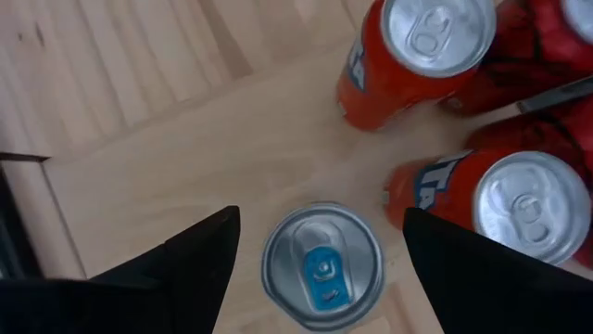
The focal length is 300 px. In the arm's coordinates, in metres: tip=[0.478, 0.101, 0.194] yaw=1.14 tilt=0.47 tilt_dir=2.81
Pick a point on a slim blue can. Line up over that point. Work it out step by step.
Slim blue can: pixel (321, 265)
Spot straight below the gripper: (324, 219)
Error right in the picture ≈ -0.001 m
Error up in the picture ≈ -0.018 m
Picture right, in the arm's axes = (cos(yaw), sin(yaw)) = (cos(1.14), sin(1.14)) = (0.418, 0.909)
Picture up, in the arm's axes = (-sin(yaw), cos(yaw)) = (-0.909, 0.418)
Move = error right × picture right + error up × picture up = -0.001 × (0.418, 0.909) + (-0.018) × (-0.909, 0.418) = (0.016, -0.008) m
Target = tip + move = (0.478, 0.101) + (0.016, -0.008) = (0.494, 0.093) m
Distance to move = √(0.016² + (-0.008)²) = 0.018 m
Lined up already (within 0.02 m)? 0.018 < 0.02, so yes
